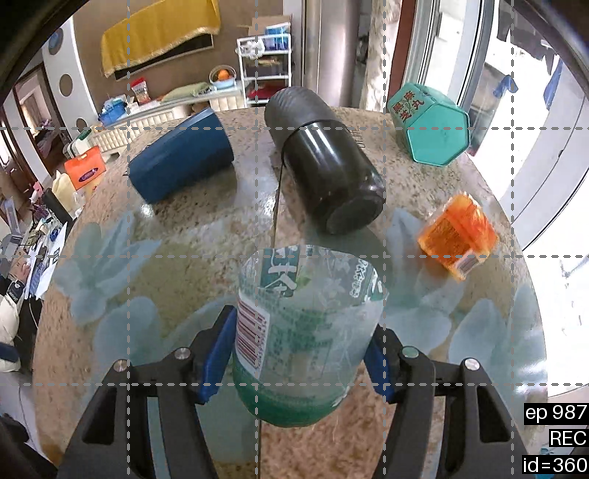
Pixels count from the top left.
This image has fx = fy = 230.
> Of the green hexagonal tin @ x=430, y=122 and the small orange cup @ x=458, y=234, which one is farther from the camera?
The green hexagonal tin
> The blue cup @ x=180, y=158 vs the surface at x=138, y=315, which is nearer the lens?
The surface at x=138, y=315
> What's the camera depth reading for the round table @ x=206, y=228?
203 millimetres
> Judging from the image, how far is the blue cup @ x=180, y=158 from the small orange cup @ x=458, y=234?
260 millimetres
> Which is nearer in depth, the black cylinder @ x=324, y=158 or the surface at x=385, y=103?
The black cylinder @ x=324, y=158
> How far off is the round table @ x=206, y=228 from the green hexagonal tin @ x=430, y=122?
284 millimetres
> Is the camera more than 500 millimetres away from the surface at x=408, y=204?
No
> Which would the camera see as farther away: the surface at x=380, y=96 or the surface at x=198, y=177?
The surface at x=380, y=96
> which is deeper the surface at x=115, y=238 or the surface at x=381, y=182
The surface at x=115, y=238
